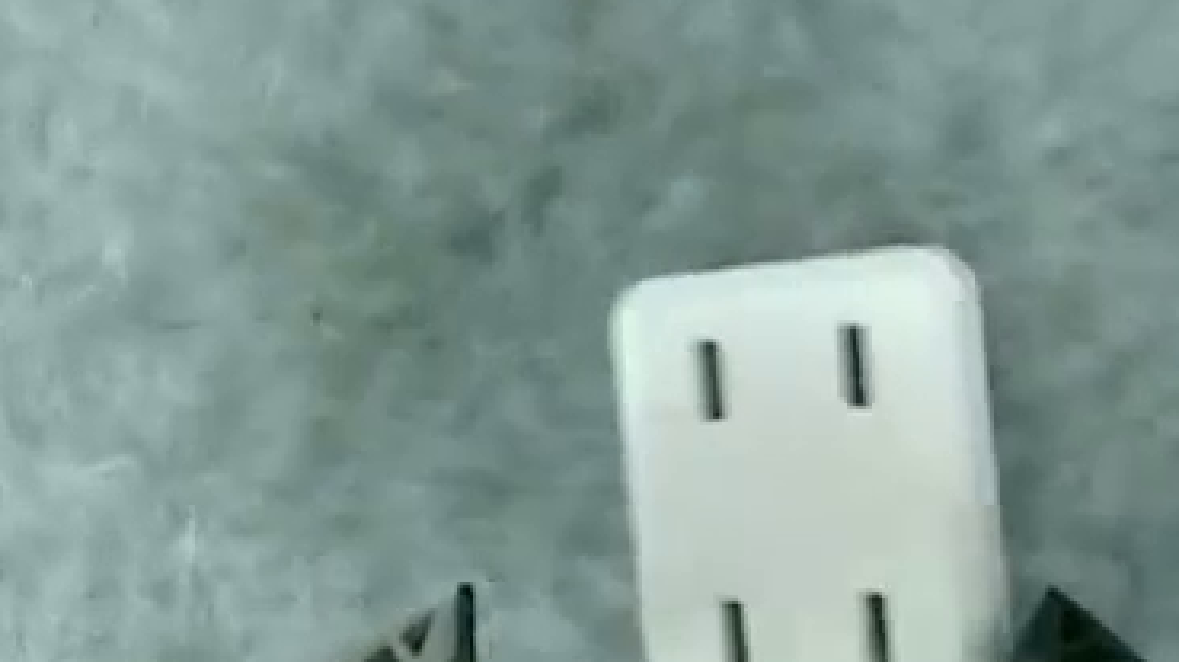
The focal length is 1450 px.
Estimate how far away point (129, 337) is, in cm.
15.1
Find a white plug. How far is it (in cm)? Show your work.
Location: (809, 452)
Edge pixels: (639, 603), (1004, 566)
Span in the image = √((1004 - 639)² + (603 - 566)²) = 367 px
Actual span ≈ 3.2 cm
Distance = focal length × actual span / span in the image = 1450 × 3.2 / 367 = 12.6 cm
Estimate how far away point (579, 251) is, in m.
0.136
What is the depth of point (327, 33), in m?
0.140
